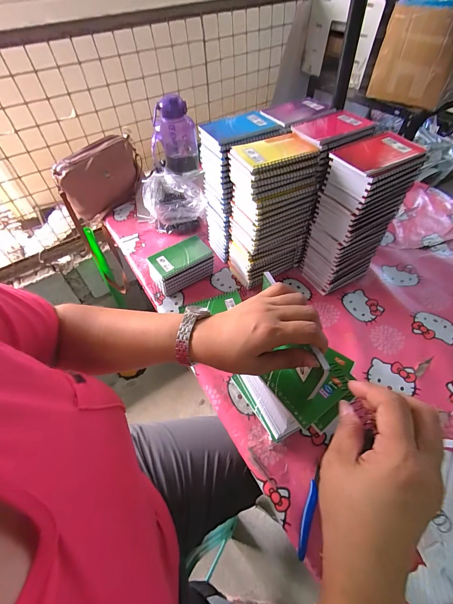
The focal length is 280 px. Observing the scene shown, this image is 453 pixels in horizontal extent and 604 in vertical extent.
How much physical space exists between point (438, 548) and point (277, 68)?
4.449 ft

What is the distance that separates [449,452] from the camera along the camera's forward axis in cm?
37.2

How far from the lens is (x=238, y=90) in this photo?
3.355 feet

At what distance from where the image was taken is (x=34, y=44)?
65.0 centimetres

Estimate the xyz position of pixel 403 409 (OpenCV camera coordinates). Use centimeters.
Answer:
(12.4, 7.5, 19.5)

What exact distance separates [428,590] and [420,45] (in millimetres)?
1161

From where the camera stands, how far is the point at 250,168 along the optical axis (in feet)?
1.473

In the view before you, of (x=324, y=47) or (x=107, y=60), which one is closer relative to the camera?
(x=107, y=60)

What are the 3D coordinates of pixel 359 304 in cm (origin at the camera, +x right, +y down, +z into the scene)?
(29.2, 0.5, 61.2)

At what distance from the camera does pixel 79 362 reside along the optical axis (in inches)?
13.23

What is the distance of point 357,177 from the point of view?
43.1cm

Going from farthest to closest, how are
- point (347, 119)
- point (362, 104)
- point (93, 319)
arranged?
point (362, 104) > point (347, 119) > point (93, 319)

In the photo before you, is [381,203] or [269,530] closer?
[381,203]

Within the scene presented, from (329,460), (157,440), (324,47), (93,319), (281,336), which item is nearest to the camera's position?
(329,460)

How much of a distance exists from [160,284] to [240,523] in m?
0.894

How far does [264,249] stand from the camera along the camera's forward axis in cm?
57.1

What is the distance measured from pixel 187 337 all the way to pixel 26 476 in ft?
0.522

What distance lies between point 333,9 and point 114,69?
74.4 cm

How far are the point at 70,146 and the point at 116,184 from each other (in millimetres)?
172

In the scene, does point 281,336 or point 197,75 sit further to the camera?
point 197,75

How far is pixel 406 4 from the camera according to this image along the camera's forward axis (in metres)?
0.722

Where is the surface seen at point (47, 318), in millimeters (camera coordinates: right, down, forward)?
(-204, 19, 318)

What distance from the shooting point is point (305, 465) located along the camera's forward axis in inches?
17.05
